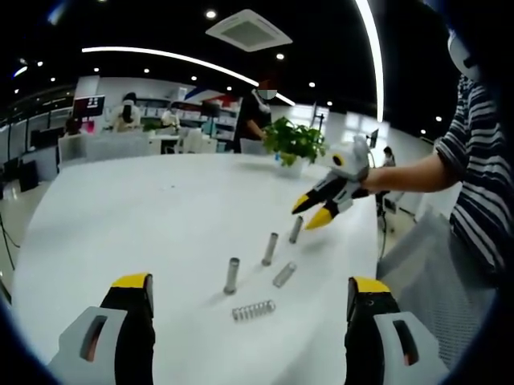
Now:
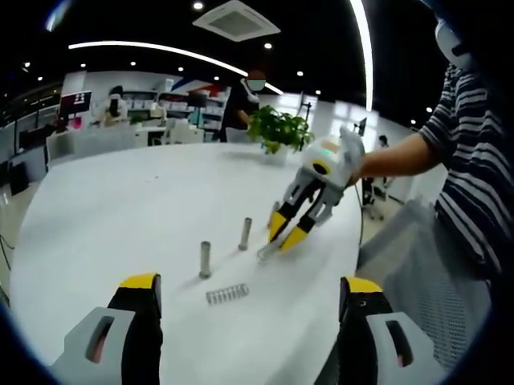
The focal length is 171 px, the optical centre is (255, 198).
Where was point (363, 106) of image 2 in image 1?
[374, 117]
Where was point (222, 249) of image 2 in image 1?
[246, 264]
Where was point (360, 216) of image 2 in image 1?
[376, 229]
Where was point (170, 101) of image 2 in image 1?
[183, 110]
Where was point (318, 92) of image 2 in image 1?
[329, 103]
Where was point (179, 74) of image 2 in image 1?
[192, 83]
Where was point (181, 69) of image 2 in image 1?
[194, 78]
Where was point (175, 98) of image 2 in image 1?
[188, 107]
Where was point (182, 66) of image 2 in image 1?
[195, 76]
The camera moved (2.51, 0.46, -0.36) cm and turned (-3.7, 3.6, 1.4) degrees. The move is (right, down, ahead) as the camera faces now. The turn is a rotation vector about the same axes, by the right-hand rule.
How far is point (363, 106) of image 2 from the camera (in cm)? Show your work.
Match in image 1: (374, 117)
Lens distortion: too large to triangulate
Depth ≈ 339.7 cm
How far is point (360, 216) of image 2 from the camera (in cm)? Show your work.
Match in image 1: (376, 229)
Lens distortion: too large to triangulate
Depth ≈ 49.5 cm
